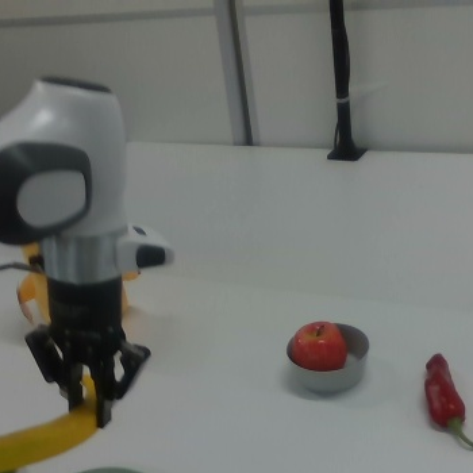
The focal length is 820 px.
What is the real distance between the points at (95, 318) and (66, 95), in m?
0.217
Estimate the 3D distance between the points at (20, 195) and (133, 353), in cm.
22.6
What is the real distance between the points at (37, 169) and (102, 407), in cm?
29.6
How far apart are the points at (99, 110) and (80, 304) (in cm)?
18.8
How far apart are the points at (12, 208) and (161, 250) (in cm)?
18.2
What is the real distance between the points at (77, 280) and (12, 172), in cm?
15.6
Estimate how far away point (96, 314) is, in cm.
80.9
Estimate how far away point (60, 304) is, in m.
0.806
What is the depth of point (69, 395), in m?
0.883
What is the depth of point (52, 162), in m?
0.688
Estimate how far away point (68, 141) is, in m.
0.712
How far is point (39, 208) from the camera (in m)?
0.689
